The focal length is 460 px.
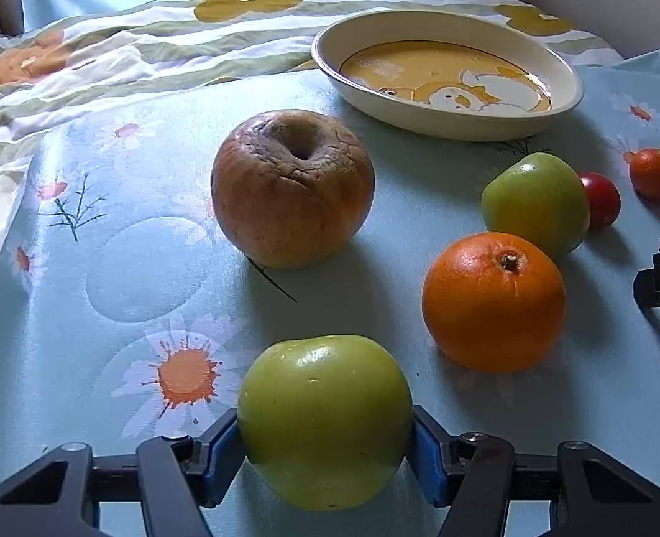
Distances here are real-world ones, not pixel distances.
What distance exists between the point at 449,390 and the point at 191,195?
179 mm

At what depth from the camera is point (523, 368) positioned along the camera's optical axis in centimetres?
16.6

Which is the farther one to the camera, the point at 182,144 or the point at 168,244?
the point at 182,144

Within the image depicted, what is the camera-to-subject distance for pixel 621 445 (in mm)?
155

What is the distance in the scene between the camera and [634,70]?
439mm

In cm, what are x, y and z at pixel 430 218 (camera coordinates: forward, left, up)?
(24.3, -5.4, 2.7)

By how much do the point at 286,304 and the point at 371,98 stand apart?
140 mm

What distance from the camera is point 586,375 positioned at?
0.584 ft

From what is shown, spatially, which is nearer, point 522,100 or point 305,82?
point 522,100

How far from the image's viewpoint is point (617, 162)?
11.16 inches

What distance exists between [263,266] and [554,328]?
0.442ft

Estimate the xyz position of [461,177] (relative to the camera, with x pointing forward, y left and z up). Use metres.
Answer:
(0.265, -0.078, 0.055)

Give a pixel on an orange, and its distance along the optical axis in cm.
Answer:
[493, 302], 15.7 cm

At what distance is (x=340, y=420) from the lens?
0.12 m

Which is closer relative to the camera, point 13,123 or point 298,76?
point 298,76

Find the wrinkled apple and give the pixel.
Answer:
[293,189]

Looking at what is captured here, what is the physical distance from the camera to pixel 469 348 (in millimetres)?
163

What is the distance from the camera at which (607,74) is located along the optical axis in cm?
38.8

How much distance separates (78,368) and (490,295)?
0.585 ft
